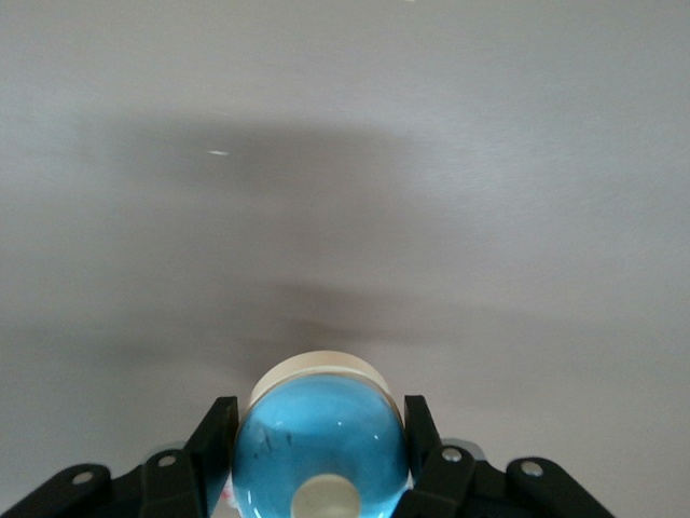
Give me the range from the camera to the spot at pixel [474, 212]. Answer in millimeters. Approximately 229 mm.
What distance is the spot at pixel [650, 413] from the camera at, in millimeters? It's 252 mm away.
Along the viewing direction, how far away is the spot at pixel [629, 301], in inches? Maybe 9.3 in.
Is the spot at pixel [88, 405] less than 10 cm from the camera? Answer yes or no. no
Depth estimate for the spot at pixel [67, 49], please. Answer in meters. About 0.220 m.
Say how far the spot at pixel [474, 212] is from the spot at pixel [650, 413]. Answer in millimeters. I get 168 mm.
